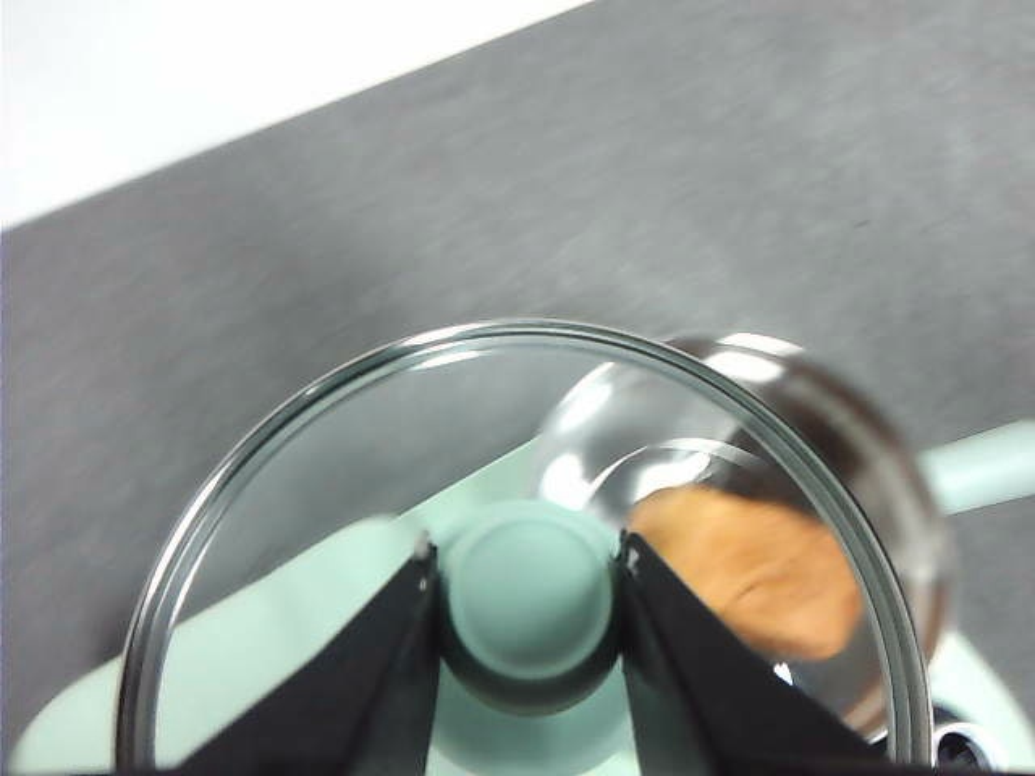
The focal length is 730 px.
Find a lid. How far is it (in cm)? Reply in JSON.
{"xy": [469, 437], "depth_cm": 41.1}
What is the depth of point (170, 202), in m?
0.485
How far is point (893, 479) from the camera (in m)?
0.284
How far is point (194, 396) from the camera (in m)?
0.424
